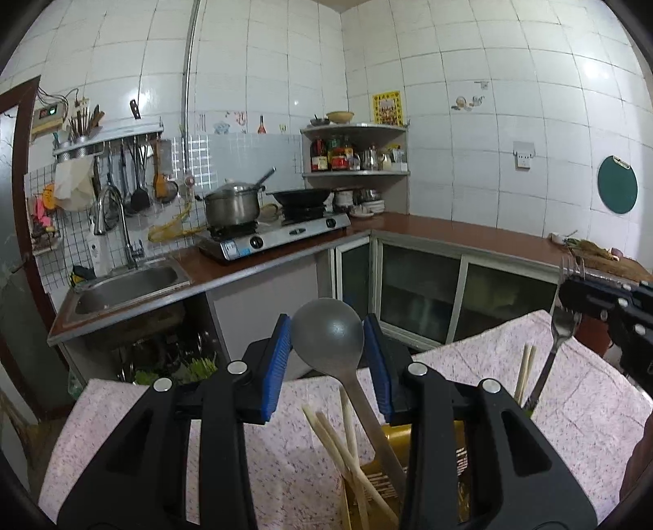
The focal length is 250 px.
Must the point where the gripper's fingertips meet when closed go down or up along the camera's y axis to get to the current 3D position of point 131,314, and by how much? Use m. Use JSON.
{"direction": "down", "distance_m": 0.129}

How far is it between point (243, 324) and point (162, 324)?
33.3 cm

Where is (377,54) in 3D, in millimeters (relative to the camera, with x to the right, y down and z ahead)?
(414, -1667, 1506)

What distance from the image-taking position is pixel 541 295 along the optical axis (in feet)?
2.617

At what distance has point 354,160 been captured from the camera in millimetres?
1627

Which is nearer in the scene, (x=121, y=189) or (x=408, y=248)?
(x=121, y=189)

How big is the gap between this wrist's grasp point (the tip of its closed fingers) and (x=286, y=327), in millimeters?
25

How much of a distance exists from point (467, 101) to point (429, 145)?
0.441 meters

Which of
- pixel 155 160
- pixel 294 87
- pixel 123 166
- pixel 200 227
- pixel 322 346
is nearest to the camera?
pixel 322 346

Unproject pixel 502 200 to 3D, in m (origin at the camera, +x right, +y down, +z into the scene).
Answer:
(1.114, -0.378, 1.281)

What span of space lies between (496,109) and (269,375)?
1.797 m

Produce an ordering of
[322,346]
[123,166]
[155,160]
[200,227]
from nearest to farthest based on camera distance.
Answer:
[322,346] → [123,166] → [155,160] → [200,227]

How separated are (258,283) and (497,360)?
2.842ft

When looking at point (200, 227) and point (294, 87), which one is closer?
point (200, 227)

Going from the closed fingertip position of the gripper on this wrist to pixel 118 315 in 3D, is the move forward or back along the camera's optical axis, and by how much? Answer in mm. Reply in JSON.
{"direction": "forward", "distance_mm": 419}

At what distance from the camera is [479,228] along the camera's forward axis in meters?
1.338

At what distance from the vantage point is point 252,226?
42.26 inches

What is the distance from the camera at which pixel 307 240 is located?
3.795ft

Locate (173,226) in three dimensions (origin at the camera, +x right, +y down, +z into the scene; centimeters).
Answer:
(-78.6, -17.5, 112.1)

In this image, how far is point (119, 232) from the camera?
2.986ft

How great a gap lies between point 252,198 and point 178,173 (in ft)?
1.591

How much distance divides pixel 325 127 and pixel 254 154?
1.663 ft

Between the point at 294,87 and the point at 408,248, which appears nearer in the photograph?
the point at 408,248

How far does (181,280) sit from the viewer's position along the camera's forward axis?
78.2 cm

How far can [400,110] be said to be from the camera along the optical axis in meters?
1.578

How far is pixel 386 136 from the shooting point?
1676 millimetres

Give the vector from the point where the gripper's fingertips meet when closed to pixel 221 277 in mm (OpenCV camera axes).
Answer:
(-356, 22, 675)
